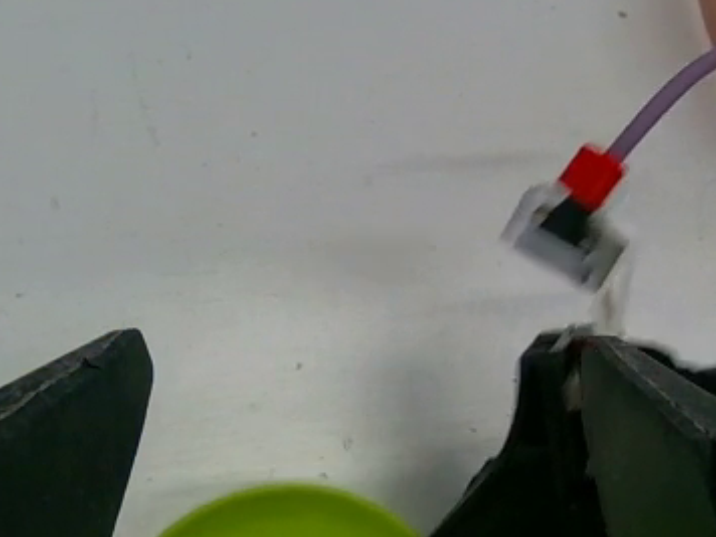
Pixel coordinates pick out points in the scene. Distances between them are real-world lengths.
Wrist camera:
If I drew a straight line from the point at (264, 149) to the point at (608, 117), how long would it be?
Answer:
about 0.230 meters
Distance of the point at (348, 43) from the lens?
Answer:
about 0.492 meters
How far would I have to move to get from the point at (348, 43) to the point at (700, 433) in a straight line?
Answer:
about 0.434 meters
The point at (365, 155): less than 0.3 meters from camera? True or false?
Answer:
false
Depth order question: does the point at (608, 117) come after the point at (700, 433) going away from the camera? True or false?
Answer:
true
what's the real distance the point at (417, 63) to the point at (302, 354)
Answer:
about 0.209 meters
Which one is more distant from the lens: the point at (417, 63) or the point at (302, 354)?
Answer:
the point at (417, 63)
Checking: how far is the point at (264, 149) from my camera right now?
Answer:
about 0.446 meters
